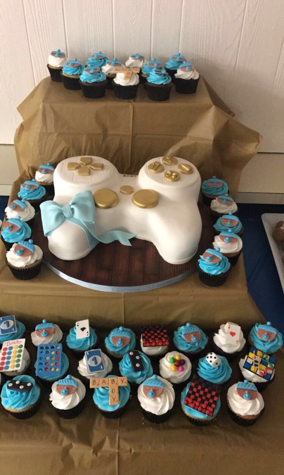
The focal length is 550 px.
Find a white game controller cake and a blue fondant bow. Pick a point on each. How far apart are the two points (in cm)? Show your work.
White game controller cake: pixel (124, 207), depth ≈ 108.5 cm
Blue fondant bow: pixel (80, 219), depth ≈ 103.8 cm
Gap in the image plane ≈ 8.5 cm
Depth gap = 108.5 − 103.8 = 4.7 cm
Distance = √(gap in the image plane² + depth gap²) = √(8.5² + 4.7²) = 9.7 cm
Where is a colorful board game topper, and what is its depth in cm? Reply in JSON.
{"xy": [202, 396], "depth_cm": 98.5}
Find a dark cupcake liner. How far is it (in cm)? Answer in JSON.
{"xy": [24, 271], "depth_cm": 103.6}
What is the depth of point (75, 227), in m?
1.04
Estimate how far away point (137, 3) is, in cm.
119.1
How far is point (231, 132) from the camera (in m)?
1.26
